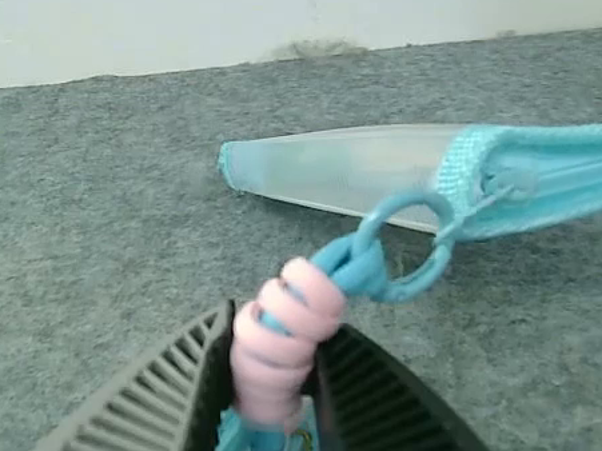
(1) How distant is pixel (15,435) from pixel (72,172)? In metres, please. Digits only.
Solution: 0.186
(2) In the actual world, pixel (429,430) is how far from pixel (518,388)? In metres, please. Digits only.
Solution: 0.171
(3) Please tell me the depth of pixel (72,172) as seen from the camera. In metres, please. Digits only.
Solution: 0.383
